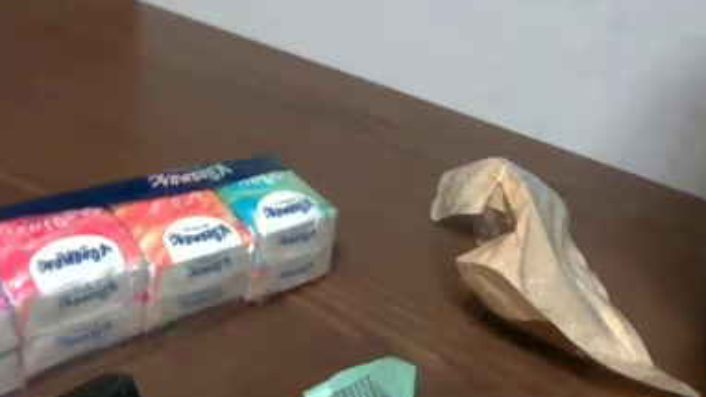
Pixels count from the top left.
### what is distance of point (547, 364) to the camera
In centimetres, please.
approximately 34.3 centimetres

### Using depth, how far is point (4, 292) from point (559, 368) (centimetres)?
approximately 28.0 centimetres

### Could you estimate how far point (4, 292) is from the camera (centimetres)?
approximately 26.1 centimetres

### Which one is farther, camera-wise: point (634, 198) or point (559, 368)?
point (634, 198)

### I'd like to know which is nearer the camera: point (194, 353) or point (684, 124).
point (194, 353)

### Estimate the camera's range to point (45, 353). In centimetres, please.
approximately 28.0 centimetres

